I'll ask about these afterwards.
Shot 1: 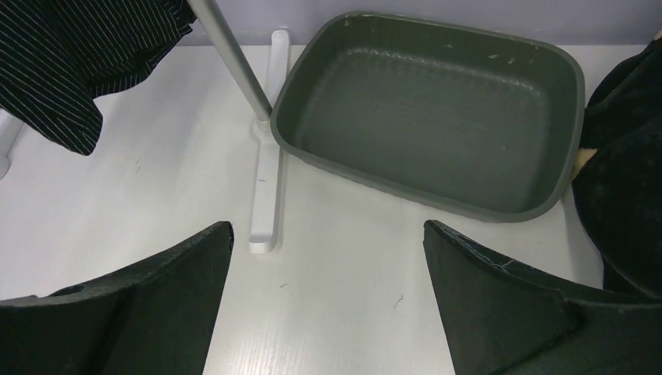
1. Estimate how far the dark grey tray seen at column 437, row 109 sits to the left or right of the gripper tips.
154 mm right
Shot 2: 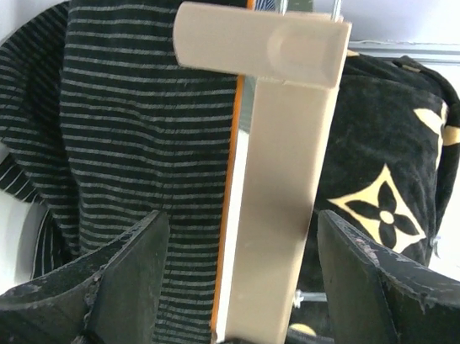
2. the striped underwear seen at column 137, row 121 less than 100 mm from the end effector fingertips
yes
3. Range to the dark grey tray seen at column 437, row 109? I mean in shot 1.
476 mm
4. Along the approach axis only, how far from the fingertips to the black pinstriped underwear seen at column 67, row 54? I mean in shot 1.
170 mm
